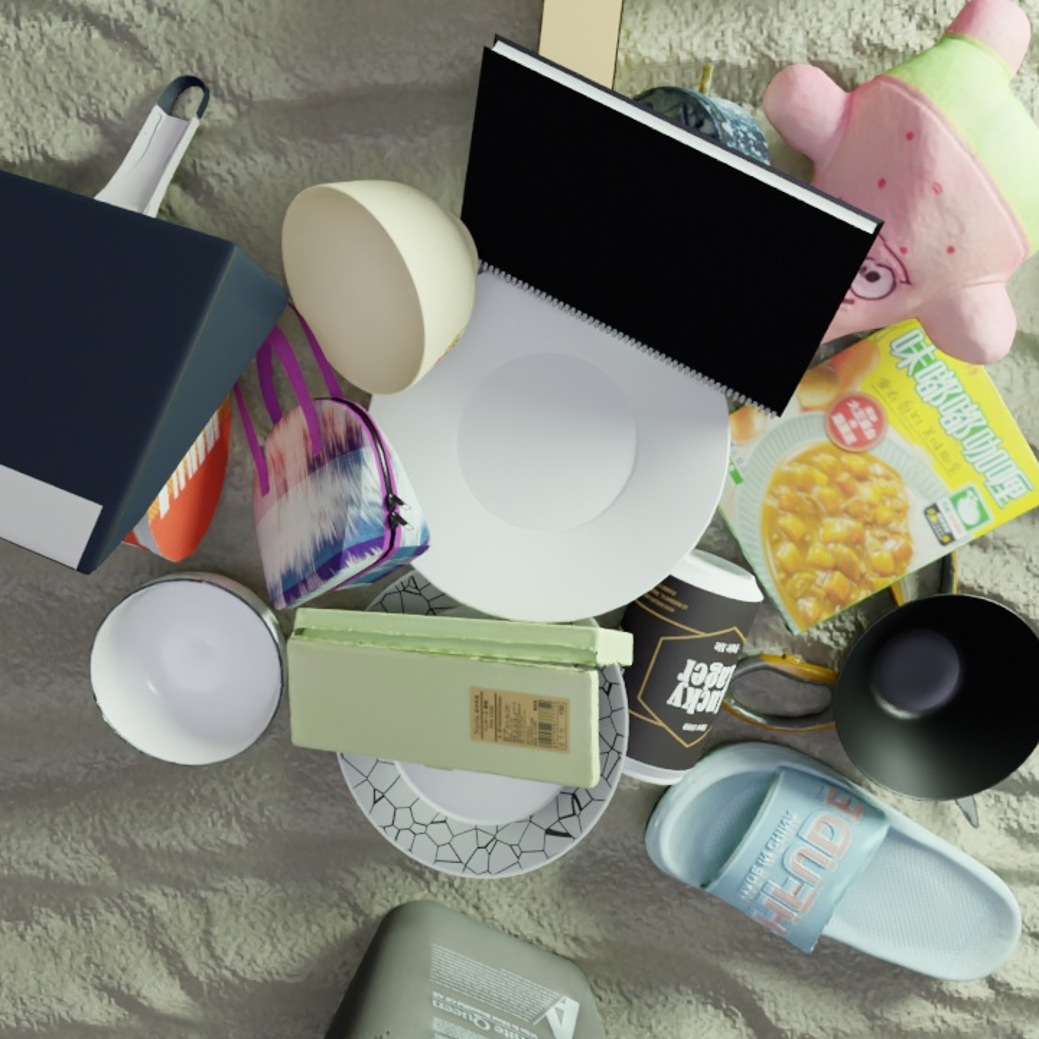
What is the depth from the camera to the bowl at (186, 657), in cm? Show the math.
Opposite edges: (90, 668), (284, 668)
Real span across the line of sight ≈ 11.6 cm
Span in the image = 284 − 90 = 194 px
Focal length ≈ 1320 px
Depth = focal length × real span ÷ span in the image = 1320 × 11.6 ÷ 194 = 78.9 cm
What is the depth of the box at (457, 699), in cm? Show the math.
Opposite edges: (287, 644), (629, 664)
Real span across the line of sight ≈ 19.4 cm
Span in the image = √((629 − 287)² + (664 − 644)²) = 343 px
Depth = focal length × real span ÷ span in the image = 1320 × 19.4 ÷ 343 = 74.7 cm
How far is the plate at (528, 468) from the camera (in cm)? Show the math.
Opposite edges: (373, 399), (684, 557)
Real span across the line of sight ≈ 20.0 cm
Span in the image = √((684 − 373)² + (557 − 399)²) = 349 px
Depth = focal length × real span ÷ span in the image = 1320 × 20.0 ÷ 349 = 75.6 cm
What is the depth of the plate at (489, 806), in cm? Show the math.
Opposite edges: (368, 607), (629, 725)
Real span across the line of sight ≈ 17.1 cm
Span in the image = √((629 − 368)² + (725 − 607)²) = 286 px
Depth = focal length × real span ÷ span in the image = 1320 × 17.1 ÷ 286 = 78.9 cm
